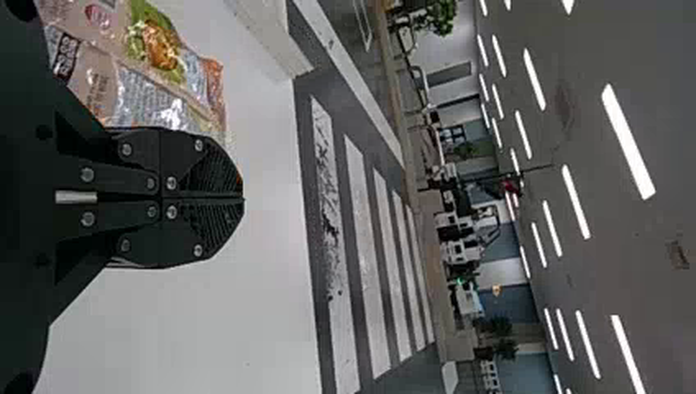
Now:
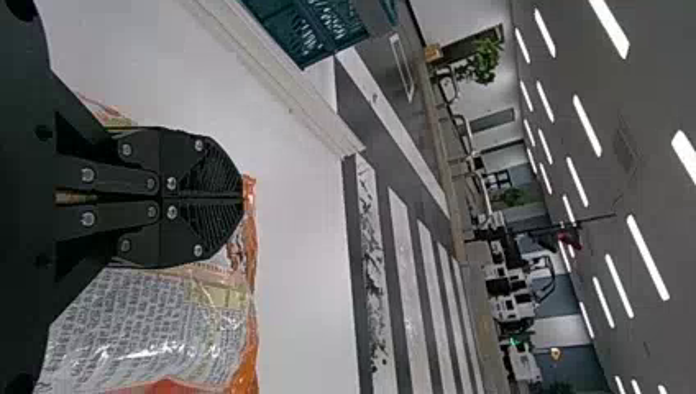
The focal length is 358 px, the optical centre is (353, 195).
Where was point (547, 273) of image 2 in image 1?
[493, 221]
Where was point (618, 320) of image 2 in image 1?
[549, 260]
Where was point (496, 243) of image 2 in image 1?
[448, 193]
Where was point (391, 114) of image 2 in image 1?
[348, 62]
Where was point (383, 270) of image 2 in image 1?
[338, 211]
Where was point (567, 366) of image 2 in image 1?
[506, 303]
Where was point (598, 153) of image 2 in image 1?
[542, 107]
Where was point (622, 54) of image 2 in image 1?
[567, 9]
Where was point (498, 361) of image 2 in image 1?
[445, 298]
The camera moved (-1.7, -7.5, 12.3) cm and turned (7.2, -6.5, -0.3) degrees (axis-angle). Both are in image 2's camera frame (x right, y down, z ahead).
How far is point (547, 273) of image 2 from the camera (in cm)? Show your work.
Same point in image 1: (493, 221)
Lens distortion: small
Corrected for the turn = (493, 221) rotated by (-7.2, 6.5, 0.3) degrees = (545, 271)
Parallax in x = 545 - 547 = -2 px, too small to triangulate
Depth by eye ≈ 1279.8 cm
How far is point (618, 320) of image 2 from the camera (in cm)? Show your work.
Same point in image 1: (549, 260)
Lens distortion: small
Corrected for the turn = (549, 260) rotated by (-7.2, 6.5, 0.3) degrees = (613, 316)
Parallax in x = 613 - 618 = -5 px, too small to triangulate
Depth by eye ≈ 790.3 cm
